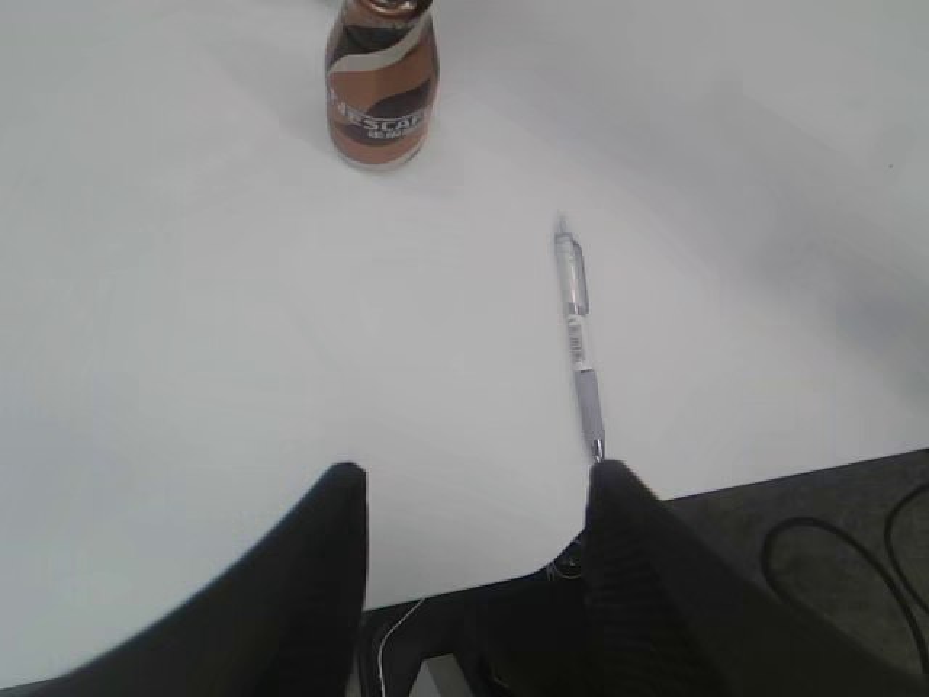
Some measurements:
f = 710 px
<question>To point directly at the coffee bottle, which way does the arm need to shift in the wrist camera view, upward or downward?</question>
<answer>up</answer>
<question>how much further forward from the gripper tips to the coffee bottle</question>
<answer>approx. 24.0 centimetres</answer>
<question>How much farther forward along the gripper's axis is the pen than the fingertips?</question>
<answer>approx. 29.5 centimetres</answer>
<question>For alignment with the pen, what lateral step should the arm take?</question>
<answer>6.0 centimetres right</answer>
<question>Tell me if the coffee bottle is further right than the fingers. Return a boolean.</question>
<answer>false</answer>
